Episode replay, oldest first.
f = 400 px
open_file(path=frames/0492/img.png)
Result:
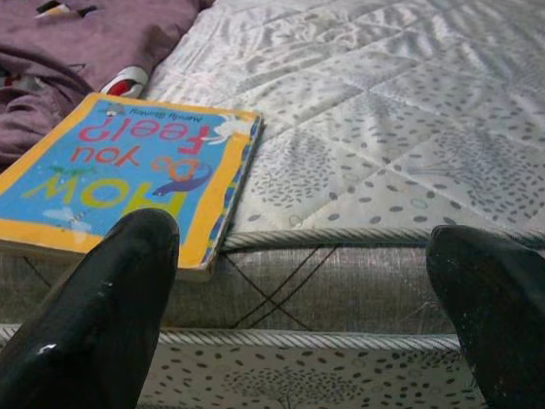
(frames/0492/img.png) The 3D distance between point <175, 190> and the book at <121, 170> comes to 4.7 centimetres.
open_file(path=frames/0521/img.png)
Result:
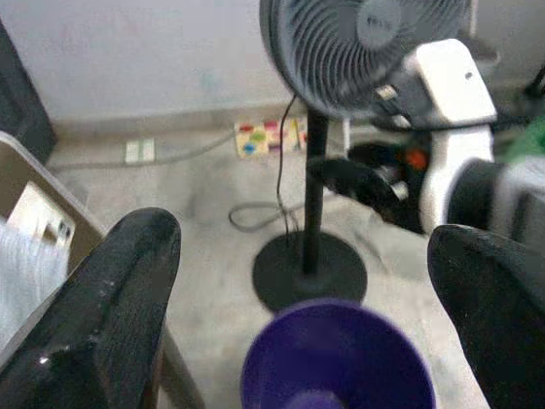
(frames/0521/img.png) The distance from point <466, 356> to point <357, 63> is 47.0 centimetres.
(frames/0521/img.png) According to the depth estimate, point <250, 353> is 56.3 centimetres from the camera.
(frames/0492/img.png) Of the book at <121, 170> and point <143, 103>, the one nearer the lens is the book at <121, 170>.
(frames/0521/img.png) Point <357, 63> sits 50.1 centimetres from the camera.
